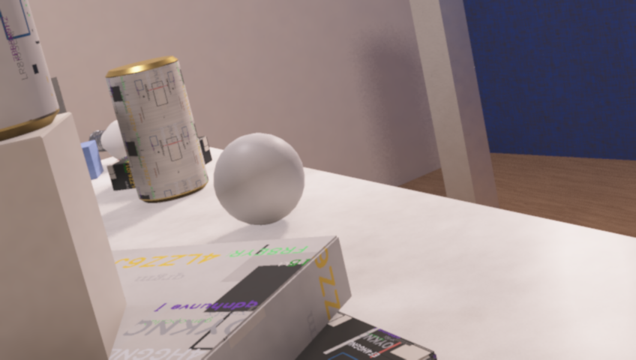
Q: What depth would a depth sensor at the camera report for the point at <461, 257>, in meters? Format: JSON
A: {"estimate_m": 0.501}
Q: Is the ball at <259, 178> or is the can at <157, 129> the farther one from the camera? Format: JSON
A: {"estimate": "can"}
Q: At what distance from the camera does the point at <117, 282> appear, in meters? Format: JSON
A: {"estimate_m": 0.399}
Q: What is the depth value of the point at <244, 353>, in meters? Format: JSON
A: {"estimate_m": 0.356}
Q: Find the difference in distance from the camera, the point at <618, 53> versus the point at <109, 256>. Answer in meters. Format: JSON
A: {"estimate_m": 3.346}
